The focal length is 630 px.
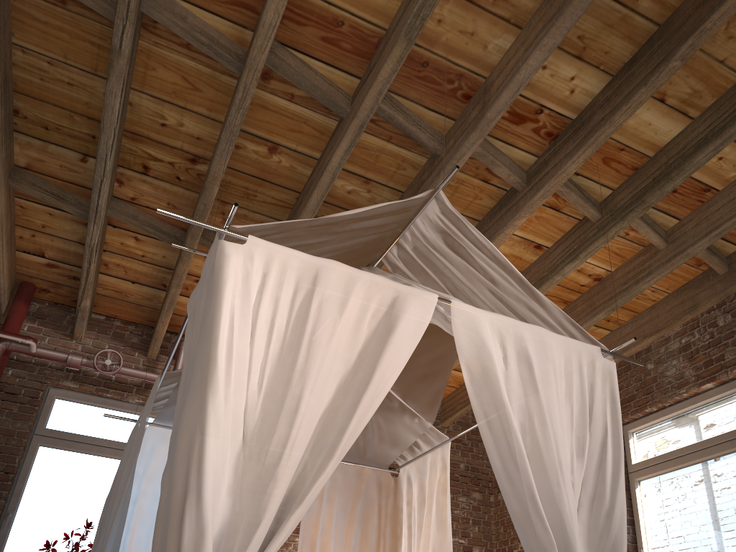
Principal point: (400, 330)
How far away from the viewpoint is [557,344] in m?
2.73

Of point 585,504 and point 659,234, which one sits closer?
point 585,504

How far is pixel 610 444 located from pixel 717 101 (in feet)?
6.78

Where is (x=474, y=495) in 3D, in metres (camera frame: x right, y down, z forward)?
(0.76, 1.66, 6.39)

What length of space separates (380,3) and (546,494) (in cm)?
237

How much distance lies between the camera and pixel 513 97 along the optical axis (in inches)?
124

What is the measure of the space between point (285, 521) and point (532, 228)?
9.97 feet

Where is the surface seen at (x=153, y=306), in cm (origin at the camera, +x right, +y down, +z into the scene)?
(-206, -20, 531)

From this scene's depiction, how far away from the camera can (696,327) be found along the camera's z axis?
4.71 m

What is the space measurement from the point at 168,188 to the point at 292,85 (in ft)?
3.99

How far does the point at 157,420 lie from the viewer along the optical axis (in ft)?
13.2

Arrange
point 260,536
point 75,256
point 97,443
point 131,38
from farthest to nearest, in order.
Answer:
point 97,443 > point 75,256 > point 131,38 > point 260,536

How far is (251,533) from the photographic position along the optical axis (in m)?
1.83

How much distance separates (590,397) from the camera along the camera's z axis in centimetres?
272

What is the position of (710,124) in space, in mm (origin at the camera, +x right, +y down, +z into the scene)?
(1678, -1116, 3431)

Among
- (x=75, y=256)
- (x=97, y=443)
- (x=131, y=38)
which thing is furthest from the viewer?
(x=97, y=443)

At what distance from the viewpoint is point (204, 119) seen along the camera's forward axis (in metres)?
3.65

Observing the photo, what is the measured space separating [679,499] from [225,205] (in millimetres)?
3805

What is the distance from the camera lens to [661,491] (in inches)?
186

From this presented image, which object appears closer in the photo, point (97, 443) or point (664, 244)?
point (664, 244)

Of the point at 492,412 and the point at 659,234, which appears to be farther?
the point at 659,234

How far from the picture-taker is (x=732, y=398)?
4.39 m

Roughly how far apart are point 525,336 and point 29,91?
3037mm
